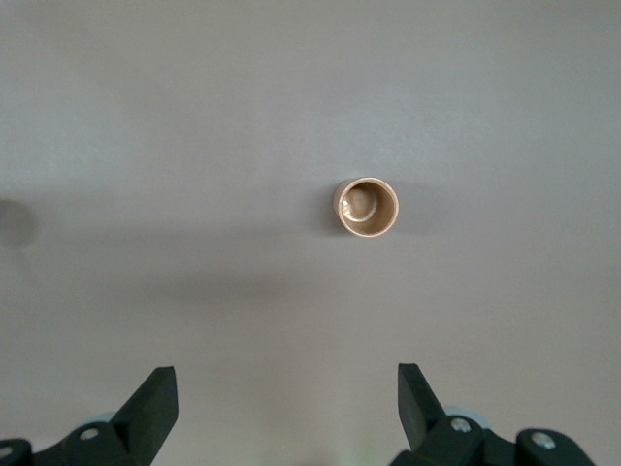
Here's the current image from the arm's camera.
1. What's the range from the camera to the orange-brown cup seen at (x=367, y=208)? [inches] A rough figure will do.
24
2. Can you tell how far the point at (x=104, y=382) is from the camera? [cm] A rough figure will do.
69
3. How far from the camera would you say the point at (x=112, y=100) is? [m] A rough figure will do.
0.61
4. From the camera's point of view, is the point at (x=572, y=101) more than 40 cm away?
yep
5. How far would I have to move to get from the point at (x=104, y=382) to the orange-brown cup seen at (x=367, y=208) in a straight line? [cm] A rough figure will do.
58
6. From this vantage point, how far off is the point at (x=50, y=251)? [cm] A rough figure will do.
65
